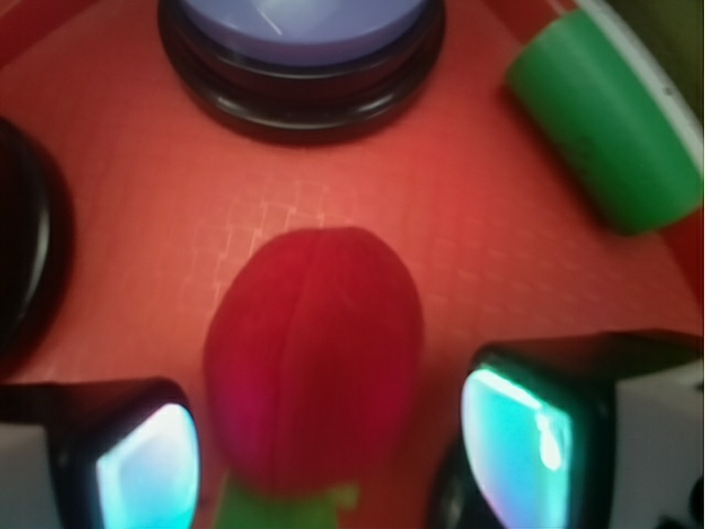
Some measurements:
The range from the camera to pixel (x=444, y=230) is 11 centimetres.
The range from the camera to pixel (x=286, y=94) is 9 centimetres.
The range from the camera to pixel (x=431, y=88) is 11 centimetres.
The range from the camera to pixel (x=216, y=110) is 11 centimetres.
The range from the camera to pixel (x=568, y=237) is 11 centimetres.
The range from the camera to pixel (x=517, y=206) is 11 centimetres.
